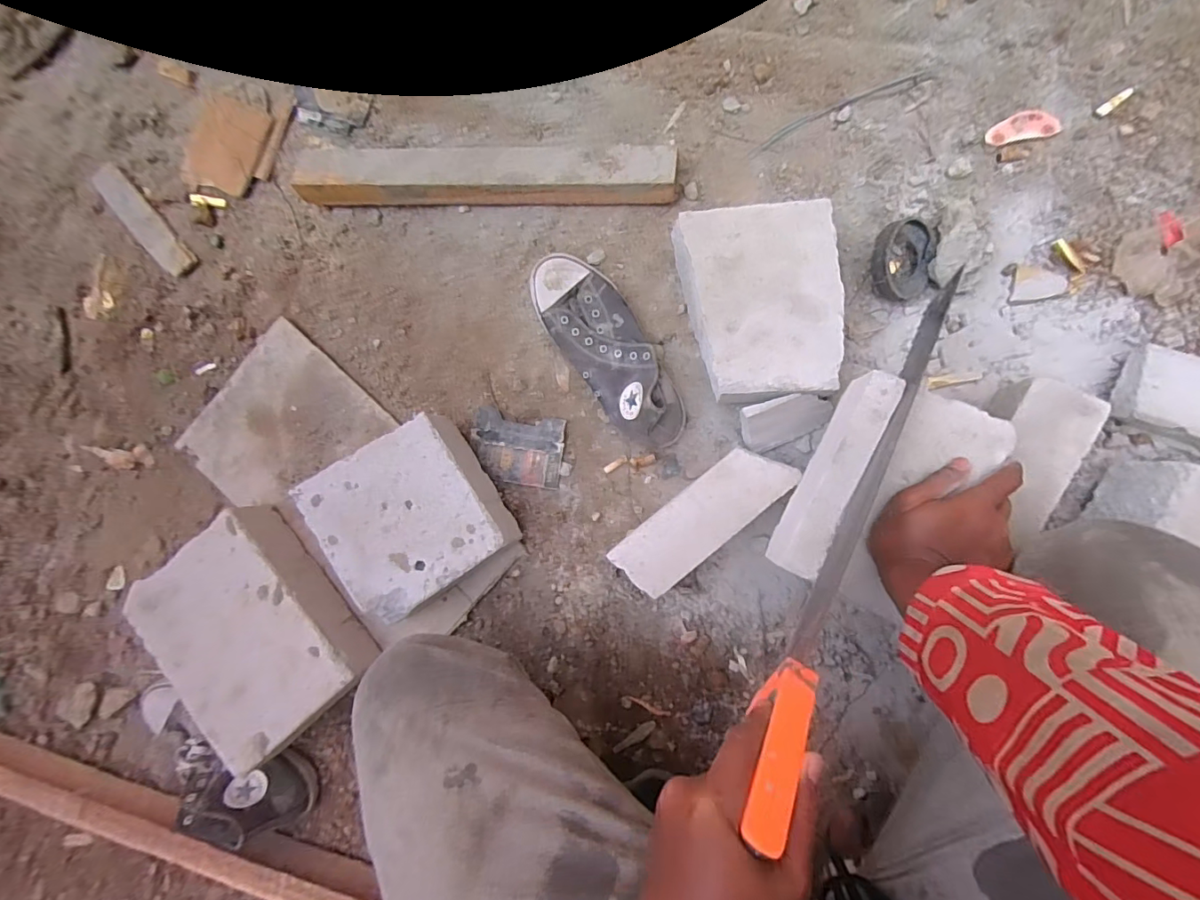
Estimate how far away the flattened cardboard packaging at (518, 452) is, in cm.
65.2
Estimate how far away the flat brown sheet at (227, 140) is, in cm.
72.8
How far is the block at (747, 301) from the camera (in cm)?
57.3
